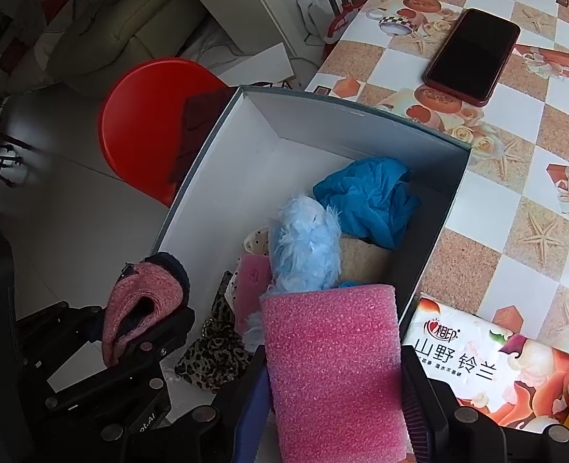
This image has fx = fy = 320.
Query: Give me the direct distance from the printed carton at pixel (489,373) to the pink foam block at pixel (333,379). Roughly is fine. Answer in a sentence.
Result: In the real scene, the printed carton at pixel (489,373) and the pink foam block at pixel (333,379) are separated by 15 centimeters, point to point.
Query: I want the one farther from the camera, the printed carton at pixel (489,373) or the pink foam block at pixel (333,379). Answer in a sentence.
Result: Ranking the printed carton at pixel (489,373) and the pink foam block at pixel (333,379) by depth, the farther comes out as the printed carton.
Query: Which has more distance from the camera: pixel (440,337) or pixel (251,277)? Answer in a sentence.
Result: Of pixel (251,277) and pixel (440,337), the one sitting further away is pixel (251,277).
Query: Please report the distance between the lens and pixel (359,95). Roughly is fine. Answer in a sentence.
Result: Pixel (359,95) has a depth from the camera of 33 centimeters.
Query: Which is nearer to the camera, would you say: pixel (389,377) or pixel (234,243)? Answer in a sentence.
Result: Of pixel (389,377) and pixel (234,243), the lower depth value goes to pixel (389,377).
Query: How far apart, point to point, are the phone at pixel (473,54) and pixel (440,337)? Roughly is fine. Answer in a sentence.
Result: The direct distance between the phone at pixel (473,54) and pixel (440,337) works out to 31 centimeters.
Query: hey which is further back, pixel (411,310) or pixel (256,186)
Answer in a sentence.
Result: Of pixel (411,310) and pixel (256,186), the more remote from the camera is pixel (256,186).
Query: What's the range from the camera to the phone at pixel (473,54)? Roughly is fine. Answer in a sentence.
Result: As far as I can tell, the phone at pixel (473,54) is 28 centimeters from the camera.
